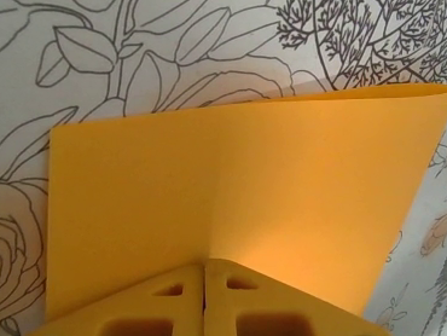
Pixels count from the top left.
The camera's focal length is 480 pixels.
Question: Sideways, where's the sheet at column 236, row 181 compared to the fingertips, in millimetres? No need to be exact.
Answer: 6 millimetres to the right.

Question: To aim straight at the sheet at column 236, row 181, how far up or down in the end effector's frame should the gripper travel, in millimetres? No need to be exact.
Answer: 23 millimetres up.

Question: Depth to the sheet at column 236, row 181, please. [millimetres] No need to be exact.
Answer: Approx. 86 millimetres.

